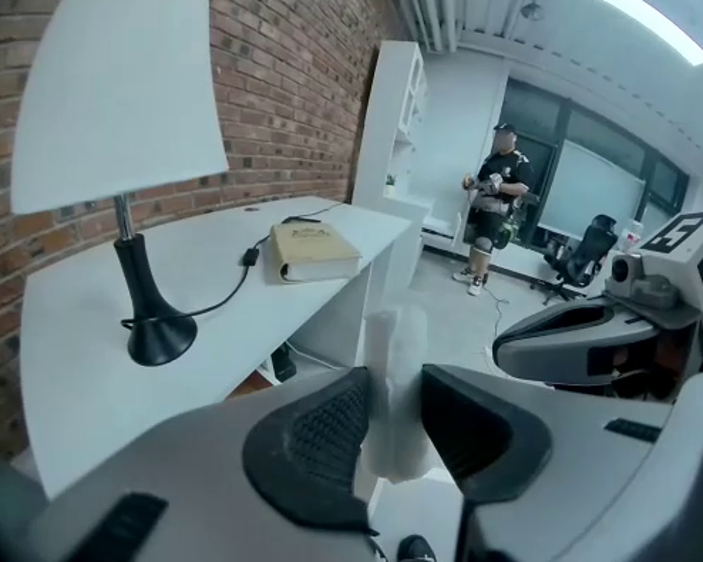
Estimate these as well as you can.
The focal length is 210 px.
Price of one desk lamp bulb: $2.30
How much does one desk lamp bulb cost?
$2.30
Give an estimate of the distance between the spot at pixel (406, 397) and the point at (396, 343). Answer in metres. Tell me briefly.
Somewhere around 0.03 meters.
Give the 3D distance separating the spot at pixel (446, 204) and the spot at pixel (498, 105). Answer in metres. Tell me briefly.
Roughly 1.41 meters in a straight line.
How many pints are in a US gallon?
There are 8 pints in a US gallon.
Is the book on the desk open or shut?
The book is shut.
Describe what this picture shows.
A gripper holds a soft-looking white item beside a white desk with a lamp and a book, while a person in a cap stands farther back in a room with a brick wall.
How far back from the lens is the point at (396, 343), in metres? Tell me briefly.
Estimated at 0.11 meters.
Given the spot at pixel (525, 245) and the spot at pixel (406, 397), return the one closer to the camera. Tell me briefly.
The spot at pixel (406, 397) is in front.
